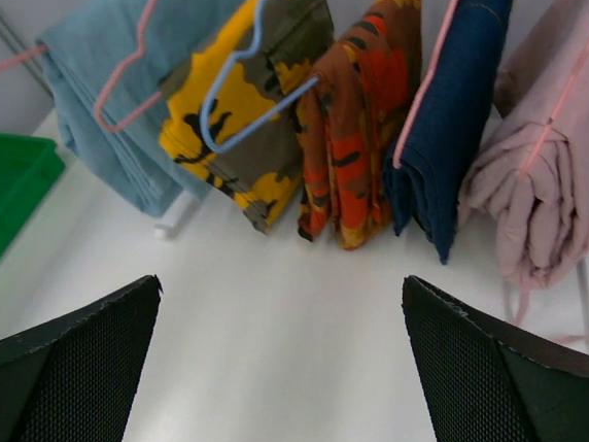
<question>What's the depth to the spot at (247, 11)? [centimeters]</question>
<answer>42.6 centimeters</answer>
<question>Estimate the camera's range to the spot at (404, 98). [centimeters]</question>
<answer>43.6 centimeters</answer>
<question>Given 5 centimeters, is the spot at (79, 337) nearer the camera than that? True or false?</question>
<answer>False</answer>
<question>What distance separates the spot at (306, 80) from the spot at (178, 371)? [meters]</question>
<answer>0.395 meters</answer>
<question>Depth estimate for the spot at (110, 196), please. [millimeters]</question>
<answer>717 millimeters</answer>
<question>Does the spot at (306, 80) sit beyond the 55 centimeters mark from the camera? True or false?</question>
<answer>False</answer>
